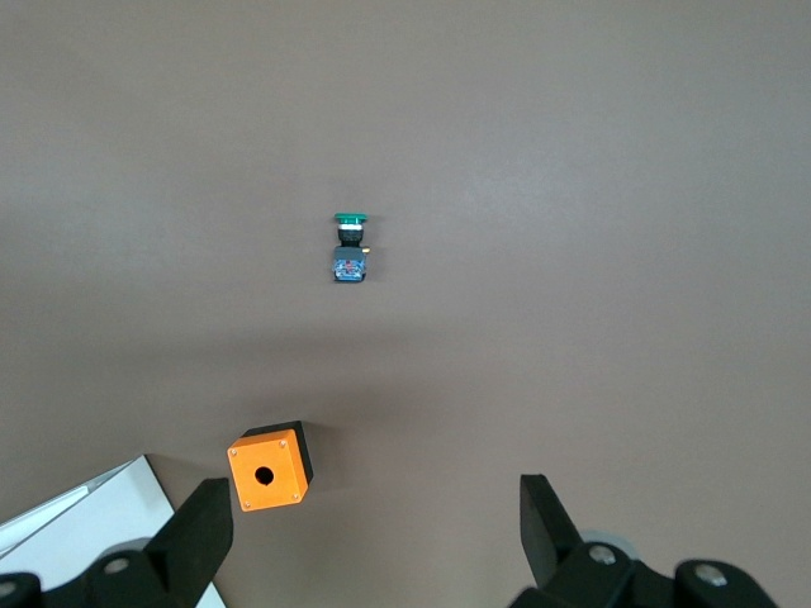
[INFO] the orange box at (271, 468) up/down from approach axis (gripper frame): down 17.0cm
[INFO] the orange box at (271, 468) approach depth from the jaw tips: 37.8cm
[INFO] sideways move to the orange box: left 14.1cm
